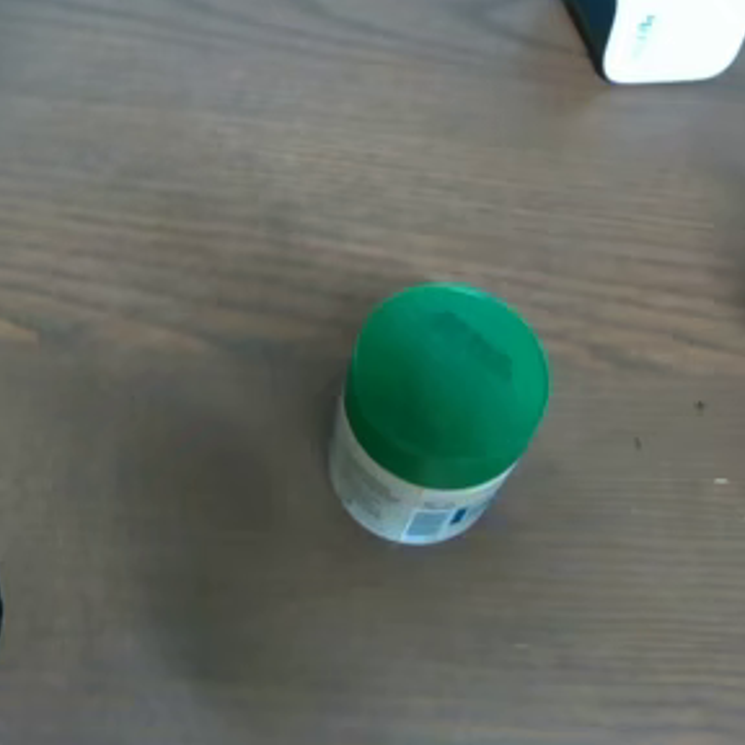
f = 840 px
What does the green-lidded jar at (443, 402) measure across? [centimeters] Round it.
6 cm
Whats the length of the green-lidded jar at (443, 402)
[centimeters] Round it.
10 cm
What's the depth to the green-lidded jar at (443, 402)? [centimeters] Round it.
27 cm
